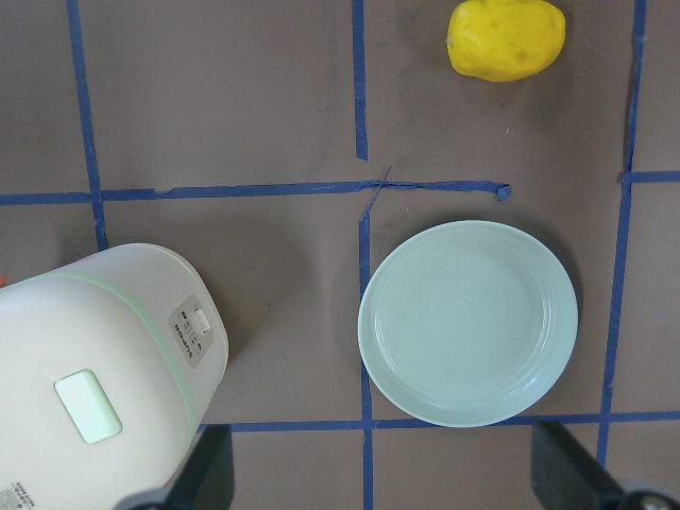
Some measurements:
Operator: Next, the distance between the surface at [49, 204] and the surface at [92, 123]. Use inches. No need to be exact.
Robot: I'd say 3 in.
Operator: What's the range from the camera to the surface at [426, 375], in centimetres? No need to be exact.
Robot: Looks like 48 cm.
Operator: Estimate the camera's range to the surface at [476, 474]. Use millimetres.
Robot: It's 509 mm away.
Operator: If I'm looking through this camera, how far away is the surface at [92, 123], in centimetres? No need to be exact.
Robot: Approximately 44 cm.
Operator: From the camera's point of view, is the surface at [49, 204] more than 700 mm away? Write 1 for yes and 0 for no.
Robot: 0
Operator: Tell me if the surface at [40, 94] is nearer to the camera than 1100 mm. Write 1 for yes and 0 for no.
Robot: 1
